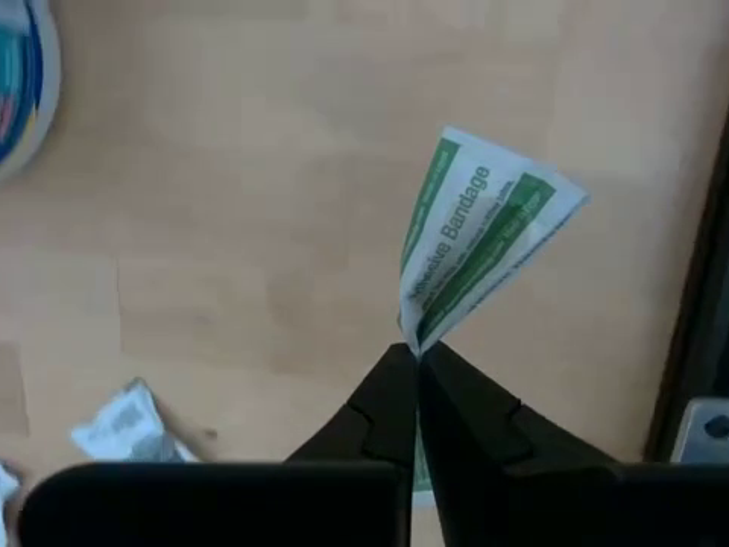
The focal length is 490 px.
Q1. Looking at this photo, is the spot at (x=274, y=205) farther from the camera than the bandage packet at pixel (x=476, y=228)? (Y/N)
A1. Y

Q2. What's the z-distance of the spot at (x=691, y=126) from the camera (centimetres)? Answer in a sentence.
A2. The camera is separated from the spot at (x=691, y=126) by 17.1 centimetres.

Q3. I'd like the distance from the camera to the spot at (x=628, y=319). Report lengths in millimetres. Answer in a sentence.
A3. The distance from the camera to the spot at (x=628, y=319) is 190 millimetres.

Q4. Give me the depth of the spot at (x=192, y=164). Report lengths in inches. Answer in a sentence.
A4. The camera sees the spot at (x=192, y=164) at a depth of 7.7 inches.

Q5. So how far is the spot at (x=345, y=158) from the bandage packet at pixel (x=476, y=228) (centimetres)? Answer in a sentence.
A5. A straight line from the spot at (x=345, y=158) to the bandage packet at pixel (x=476, y=228) would be 9.7 centimetres long.

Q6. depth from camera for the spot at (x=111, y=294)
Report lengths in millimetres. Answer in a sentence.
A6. In this image, the depth of the spot at (x=111, y=294) is roughly 213 millimetres.

